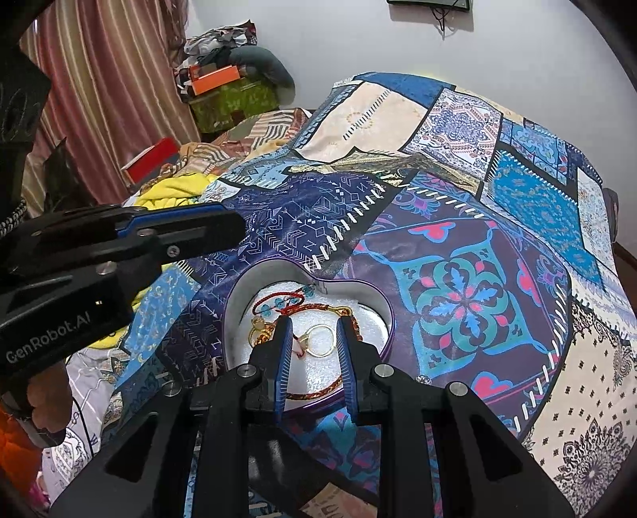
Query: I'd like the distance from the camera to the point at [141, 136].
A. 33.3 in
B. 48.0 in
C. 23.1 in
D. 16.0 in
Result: B.
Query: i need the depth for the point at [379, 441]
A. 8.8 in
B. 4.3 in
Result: B.
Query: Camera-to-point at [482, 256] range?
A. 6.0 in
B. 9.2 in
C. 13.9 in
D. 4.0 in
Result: A.
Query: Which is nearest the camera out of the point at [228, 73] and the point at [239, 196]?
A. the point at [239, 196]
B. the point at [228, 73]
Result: A.
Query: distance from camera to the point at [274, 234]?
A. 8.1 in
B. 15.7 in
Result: A.
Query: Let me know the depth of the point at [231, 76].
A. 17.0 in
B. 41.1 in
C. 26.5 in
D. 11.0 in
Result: B.
